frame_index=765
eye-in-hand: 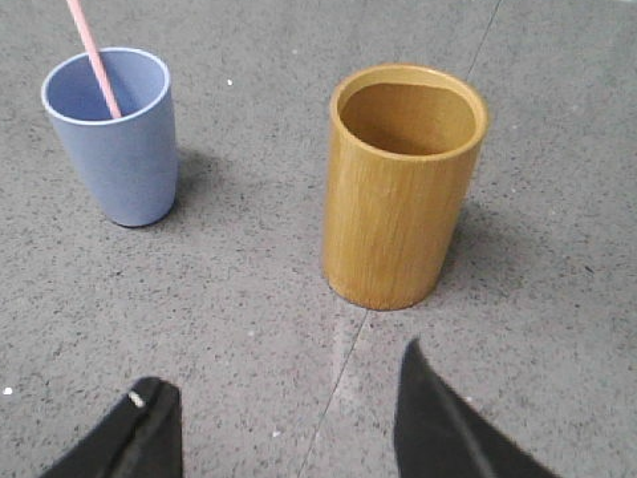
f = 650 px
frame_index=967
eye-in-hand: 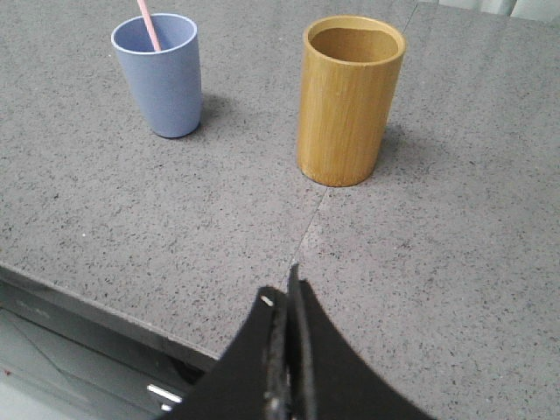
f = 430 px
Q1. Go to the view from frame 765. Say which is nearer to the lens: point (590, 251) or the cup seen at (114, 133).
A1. cup seen at (114, 133)

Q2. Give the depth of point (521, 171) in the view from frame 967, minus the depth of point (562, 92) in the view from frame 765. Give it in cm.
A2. -15.0

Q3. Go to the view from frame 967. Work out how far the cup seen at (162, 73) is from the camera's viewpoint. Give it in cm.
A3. 39.6

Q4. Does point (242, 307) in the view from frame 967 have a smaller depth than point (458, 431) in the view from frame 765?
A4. no

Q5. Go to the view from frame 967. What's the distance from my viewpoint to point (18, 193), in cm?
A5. 41.2

